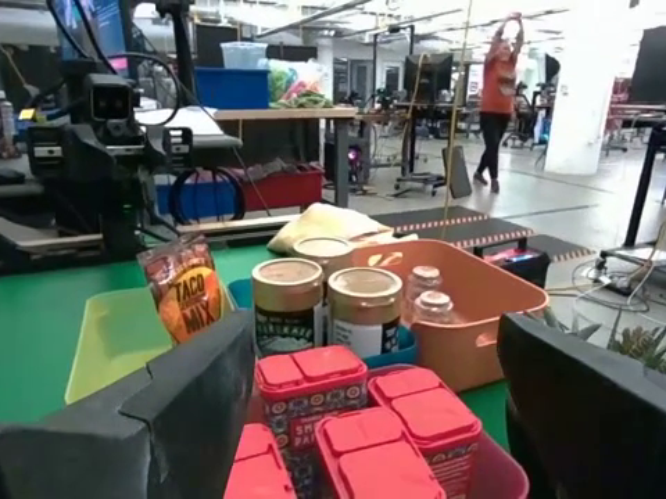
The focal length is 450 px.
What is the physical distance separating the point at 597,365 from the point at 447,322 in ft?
1.284

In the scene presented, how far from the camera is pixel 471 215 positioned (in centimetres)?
452.6

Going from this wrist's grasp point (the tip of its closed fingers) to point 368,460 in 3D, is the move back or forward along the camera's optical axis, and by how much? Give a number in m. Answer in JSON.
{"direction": "forward", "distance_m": 0.107}

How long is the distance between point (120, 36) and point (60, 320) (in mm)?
723

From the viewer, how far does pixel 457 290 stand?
1.759ft

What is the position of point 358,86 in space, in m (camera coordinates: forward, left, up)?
(5.638, -0.323, 2.032)

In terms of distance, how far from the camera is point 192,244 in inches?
17.32

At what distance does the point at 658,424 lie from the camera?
0.060 metres

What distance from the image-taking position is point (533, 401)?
91 millimetres

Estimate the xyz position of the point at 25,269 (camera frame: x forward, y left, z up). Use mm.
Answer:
(679, 461, -30)

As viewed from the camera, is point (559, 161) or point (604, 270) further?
point (559, 161)

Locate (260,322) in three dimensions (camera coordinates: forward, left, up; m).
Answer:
(0.368, 0.059, -0.059)

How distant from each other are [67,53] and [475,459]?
2.116 ft

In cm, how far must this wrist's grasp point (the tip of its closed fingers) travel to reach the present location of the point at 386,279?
26.3

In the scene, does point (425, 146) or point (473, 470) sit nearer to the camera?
point (473, 470)

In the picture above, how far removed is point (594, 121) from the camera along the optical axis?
17.840 ft

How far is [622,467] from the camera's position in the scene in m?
0.067

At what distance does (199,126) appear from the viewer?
1271 millimetres

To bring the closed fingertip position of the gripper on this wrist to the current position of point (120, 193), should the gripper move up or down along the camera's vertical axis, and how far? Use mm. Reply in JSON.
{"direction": "up", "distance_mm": 106}

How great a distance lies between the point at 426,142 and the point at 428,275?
605.8 centimetres

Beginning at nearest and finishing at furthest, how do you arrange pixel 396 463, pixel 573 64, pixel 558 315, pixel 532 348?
1. pixel 532 348
2. pixel 396 463
3. pixel 558 315
4. pixel 573 64

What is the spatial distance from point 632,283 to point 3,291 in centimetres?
342.5

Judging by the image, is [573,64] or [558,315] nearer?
[558,315]

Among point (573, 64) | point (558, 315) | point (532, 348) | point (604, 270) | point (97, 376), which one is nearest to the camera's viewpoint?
point (532, 348)

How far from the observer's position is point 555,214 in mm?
4610

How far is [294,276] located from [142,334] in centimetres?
19.6

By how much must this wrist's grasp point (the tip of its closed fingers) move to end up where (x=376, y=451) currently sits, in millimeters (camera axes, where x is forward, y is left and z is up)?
(112, -9, -80)
